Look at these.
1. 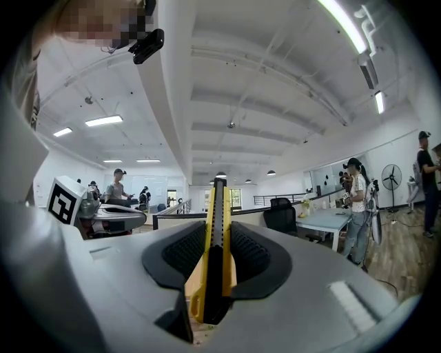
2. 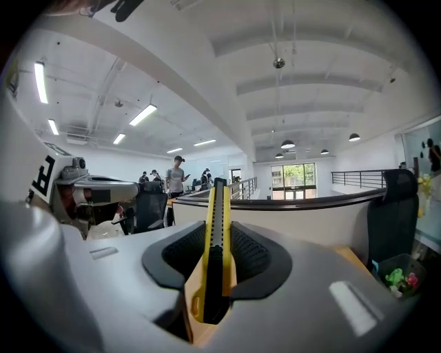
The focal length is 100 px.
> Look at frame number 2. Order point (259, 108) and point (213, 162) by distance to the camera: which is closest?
point (259, 108)
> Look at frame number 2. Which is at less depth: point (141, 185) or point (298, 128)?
point (141, 185)
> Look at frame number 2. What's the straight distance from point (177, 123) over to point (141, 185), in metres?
3.84 meters
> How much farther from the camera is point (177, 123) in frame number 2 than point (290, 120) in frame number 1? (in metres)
1.32 meters
